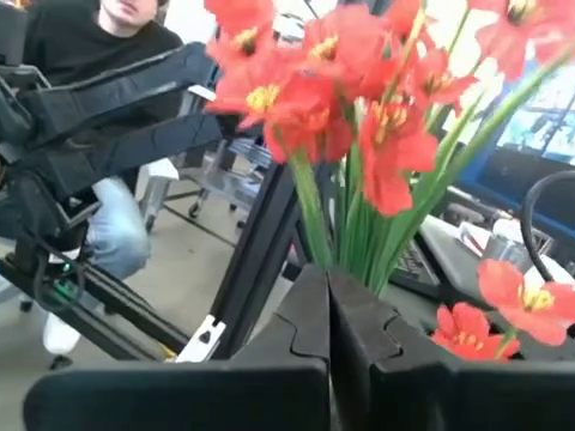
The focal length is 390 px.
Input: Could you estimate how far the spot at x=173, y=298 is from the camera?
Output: ~1973 millimeters
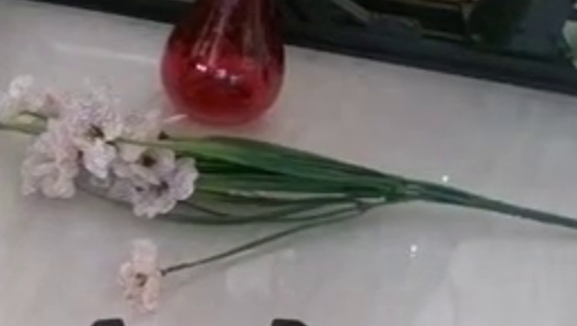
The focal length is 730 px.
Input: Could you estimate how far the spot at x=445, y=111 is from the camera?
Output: ~472 millimeters
